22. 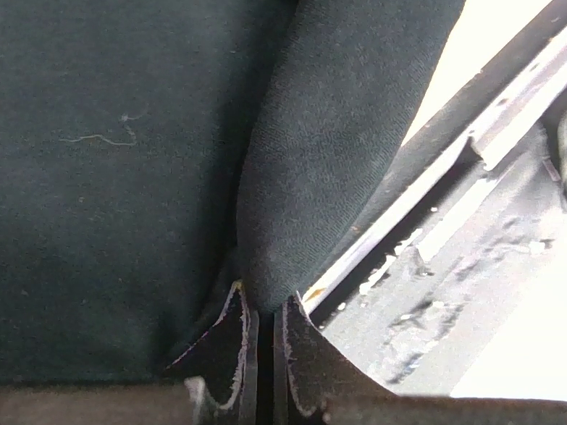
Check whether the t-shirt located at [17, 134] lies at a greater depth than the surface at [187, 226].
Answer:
No.
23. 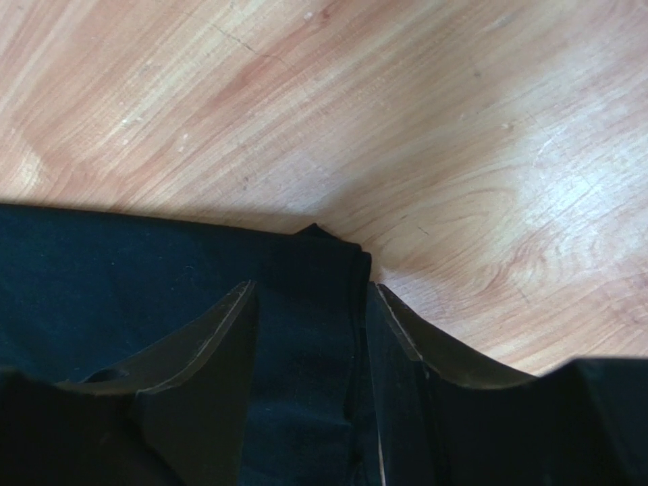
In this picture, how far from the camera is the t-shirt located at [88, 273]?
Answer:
Roughly 209 millimetres.
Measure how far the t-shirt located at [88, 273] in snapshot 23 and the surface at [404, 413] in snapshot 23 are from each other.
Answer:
I'd say 179 millimetres.
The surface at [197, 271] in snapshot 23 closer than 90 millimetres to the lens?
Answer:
No.
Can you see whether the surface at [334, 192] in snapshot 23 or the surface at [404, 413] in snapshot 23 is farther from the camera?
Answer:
The surface at [334, 192] in snapshot 23 lies farther out.
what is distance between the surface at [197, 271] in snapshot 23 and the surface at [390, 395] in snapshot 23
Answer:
roughly 110 millimetres
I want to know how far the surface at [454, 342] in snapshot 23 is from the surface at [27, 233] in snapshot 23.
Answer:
~212 millimetres
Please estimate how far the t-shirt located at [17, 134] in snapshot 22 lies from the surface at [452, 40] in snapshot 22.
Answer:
That's roughly 163 millimetres.
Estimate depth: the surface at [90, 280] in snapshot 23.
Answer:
The depth is 210 millimetres.
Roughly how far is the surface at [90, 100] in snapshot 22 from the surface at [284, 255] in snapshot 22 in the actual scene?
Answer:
Best guess: 62 millimetres.
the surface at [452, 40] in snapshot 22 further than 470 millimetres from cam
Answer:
No.
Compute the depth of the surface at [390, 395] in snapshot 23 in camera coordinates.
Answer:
I'd say 107 millimetres.
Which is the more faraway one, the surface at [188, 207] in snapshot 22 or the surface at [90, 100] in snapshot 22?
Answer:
It would be the surface at [188, 207] in snapshot 22.
